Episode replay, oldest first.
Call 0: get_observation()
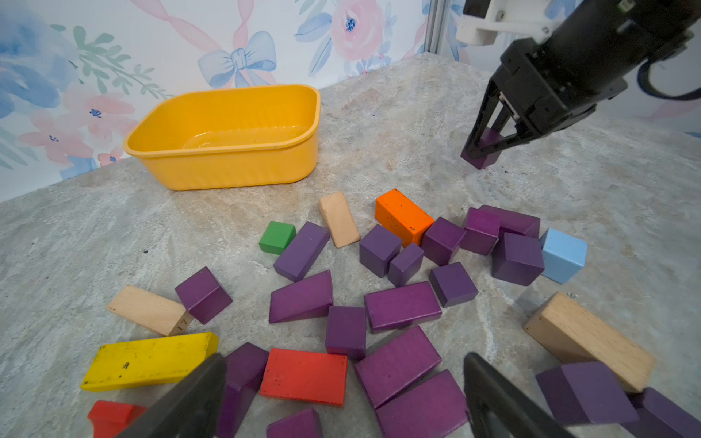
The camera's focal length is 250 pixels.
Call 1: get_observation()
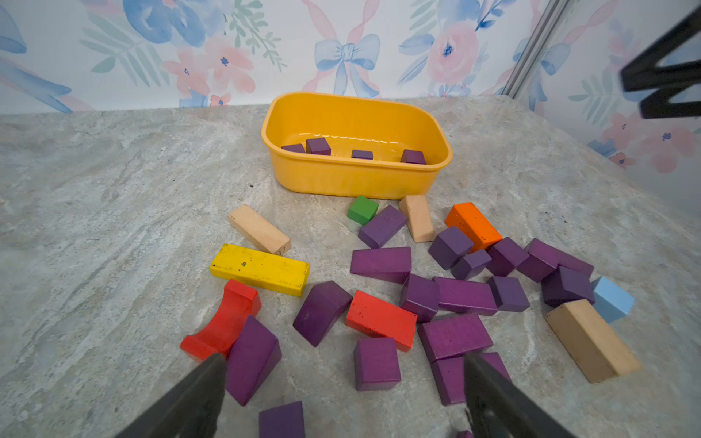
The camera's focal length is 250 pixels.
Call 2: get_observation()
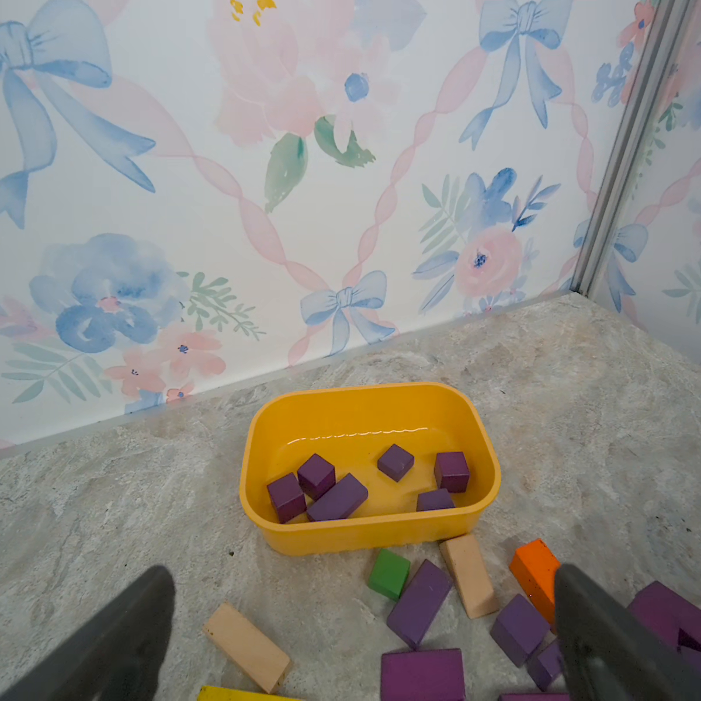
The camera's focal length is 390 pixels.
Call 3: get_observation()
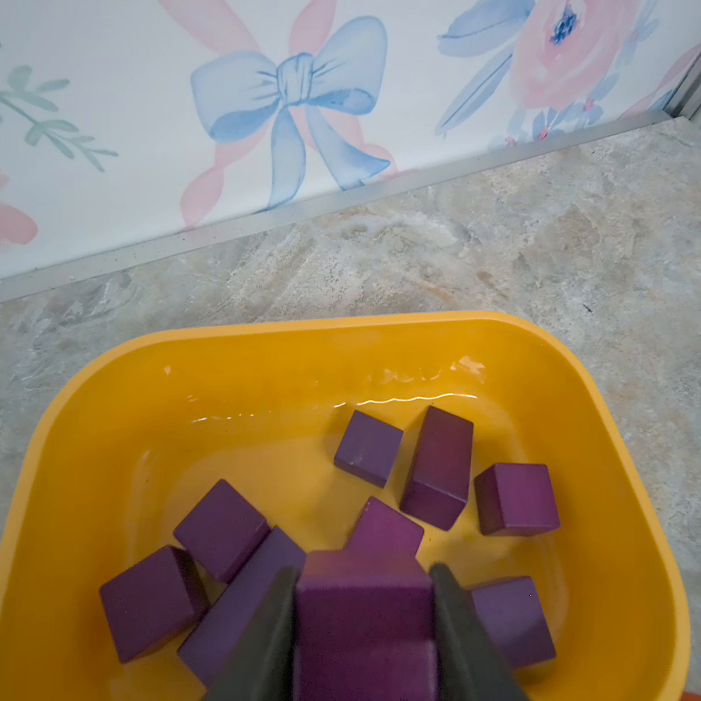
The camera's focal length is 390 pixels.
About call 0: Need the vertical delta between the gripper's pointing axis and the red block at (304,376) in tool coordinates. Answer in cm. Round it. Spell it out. Down by eight centimetres
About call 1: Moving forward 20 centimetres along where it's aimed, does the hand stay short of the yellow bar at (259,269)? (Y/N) N
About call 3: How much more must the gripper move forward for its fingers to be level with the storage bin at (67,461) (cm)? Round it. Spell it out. Six centimetres
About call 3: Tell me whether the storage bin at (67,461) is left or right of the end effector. Left
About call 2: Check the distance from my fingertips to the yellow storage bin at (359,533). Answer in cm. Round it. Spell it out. Twenty-seven centimetres
